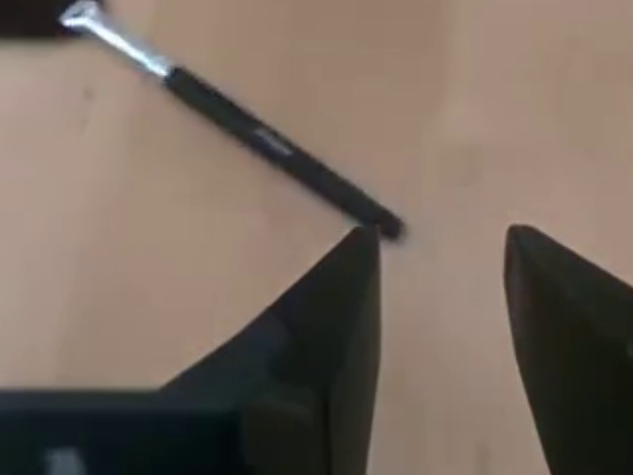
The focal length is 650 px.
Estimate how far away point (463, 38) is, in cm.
18.2
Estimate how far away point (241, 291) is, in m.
0.160
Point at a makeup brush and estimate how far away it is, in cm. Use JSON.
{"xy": [40, 4], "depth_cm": 17.7}
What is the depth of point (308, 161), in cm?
16.6
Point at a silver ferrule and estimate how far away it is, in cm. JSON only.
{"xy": [84, 16], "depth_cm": 17.7}
